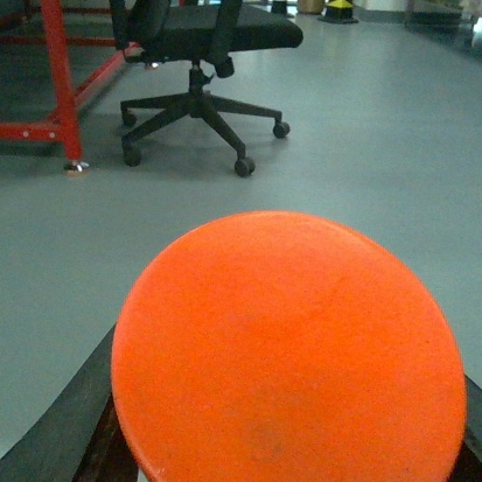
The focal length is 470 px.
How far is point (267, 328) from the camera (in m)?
0.06
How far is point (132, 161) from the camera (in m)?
1.52
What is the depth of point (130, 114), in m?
1.82
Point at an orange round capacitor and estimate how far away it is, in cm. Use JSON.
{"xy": [290, 353], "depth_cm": 6.2}
